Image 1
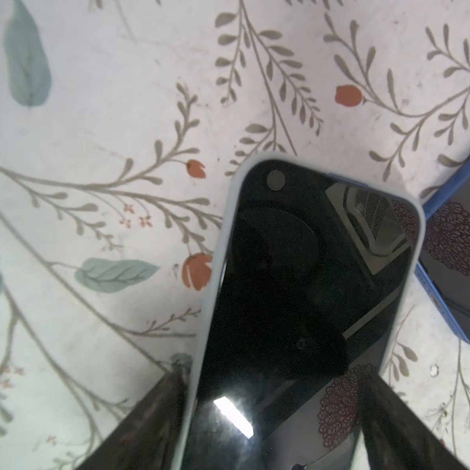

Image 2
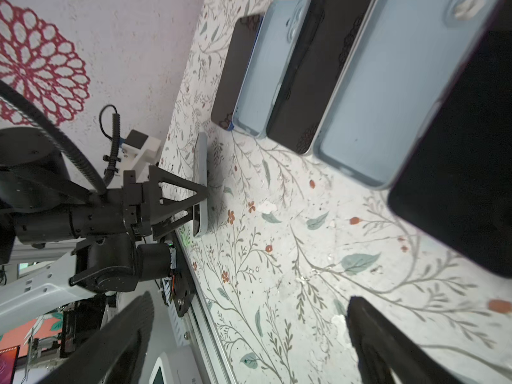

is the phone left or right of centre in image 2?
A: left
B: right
B: right
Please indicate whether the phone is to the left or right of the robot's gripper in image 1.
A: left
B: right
B: right
